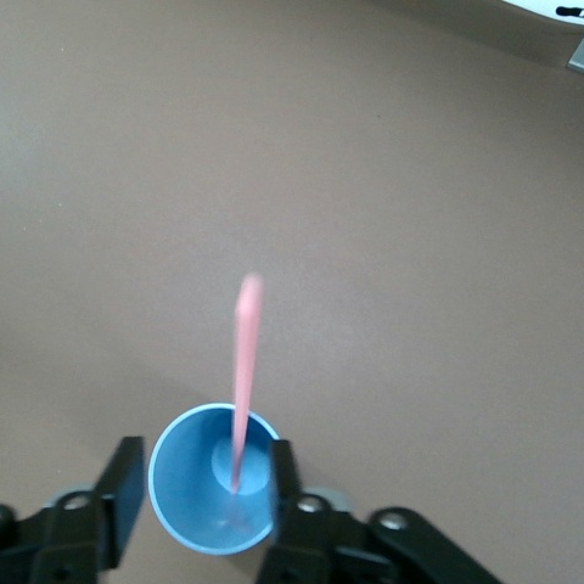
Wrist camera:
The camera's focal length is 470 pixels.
Along the approach direction, how far must the gripper still advance to reach the cup, in cm? Just the number.
Answer: 11.6
hand lined up w/ the cup to within 4 cm? Reply YES or NO.
Answer: NO
Compute the distance from the fingertips to the pink chopstick. [cm] Just the number.
Answer: 13.8
